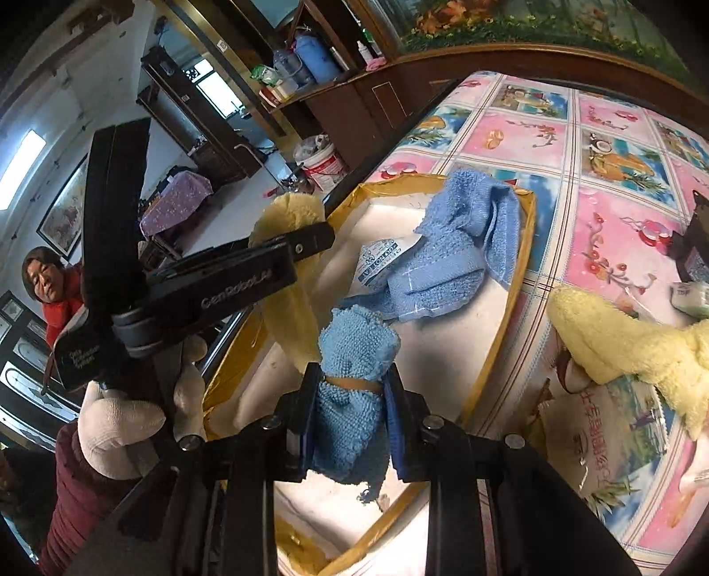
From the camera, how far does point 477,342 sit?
16.8cm

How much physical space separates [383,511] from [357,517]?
0.063 feet

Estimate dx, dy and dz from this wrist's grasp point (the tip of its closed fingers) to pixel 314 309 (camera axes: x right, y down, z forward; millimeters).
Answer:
(-35, -28, 123)

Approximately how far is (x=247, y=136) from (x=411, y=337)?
162.40 inches

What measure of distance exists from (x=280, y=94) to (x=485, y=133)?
5.732ft

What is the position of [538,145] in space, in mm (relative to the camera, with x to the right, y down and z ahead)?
(224, -186, 231)

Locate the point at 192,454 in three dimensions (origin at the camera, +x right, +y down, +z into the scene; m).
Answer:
(-0.046, 0.045, 0.060)

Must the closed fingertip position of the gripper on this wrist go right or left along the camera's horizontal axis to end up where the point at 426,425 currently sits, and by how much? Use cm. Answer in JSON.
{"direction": "right", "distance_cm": 2.3}

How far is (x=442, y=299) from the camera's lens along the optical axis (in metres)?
0.17

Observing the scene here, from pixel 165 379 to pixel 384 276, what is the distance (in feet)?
0.48

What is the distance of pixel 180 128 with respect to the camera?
3.19 meters

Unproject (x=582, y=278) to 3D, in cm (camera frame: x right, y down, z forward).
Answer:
(17.0, -1.6, 14.7)

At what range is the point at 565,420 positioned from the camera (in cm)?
11.4

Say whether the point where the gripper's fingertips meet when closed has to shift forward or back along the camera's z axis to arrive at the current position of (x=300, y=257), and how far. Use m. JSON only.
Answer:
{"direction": "forward", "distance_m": 0.025}

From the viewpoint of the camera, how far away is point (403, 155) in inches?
12.55

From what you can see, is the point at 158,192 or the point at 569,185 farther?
the point at 158,192

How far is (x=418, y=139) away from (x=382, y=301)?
0.27 m

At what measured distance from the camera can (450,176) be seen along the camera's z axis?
18.2 cm

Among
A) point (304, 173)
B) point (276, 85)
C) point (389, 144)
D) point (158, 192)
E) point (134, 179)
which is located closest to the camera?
point (134, 179)

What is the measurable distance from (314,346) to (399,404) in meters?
0.09

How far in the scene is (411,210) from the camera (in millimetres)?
260

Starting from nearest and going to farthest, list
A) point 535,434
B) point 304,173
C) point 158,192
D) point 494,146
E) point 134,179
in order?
1. point 134,179
2. point 535,434
3. point 494,146
4. point 304,173
5. point 158,192

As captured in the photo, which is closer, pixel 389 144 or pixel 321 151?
pixel 389 144

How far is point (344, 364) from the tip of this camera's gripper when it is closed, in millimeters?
21

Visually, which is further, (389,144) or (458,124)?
(389,144)

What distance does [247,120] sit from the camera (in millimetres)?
3380

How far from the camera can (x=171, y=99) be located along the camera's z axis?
2186mm
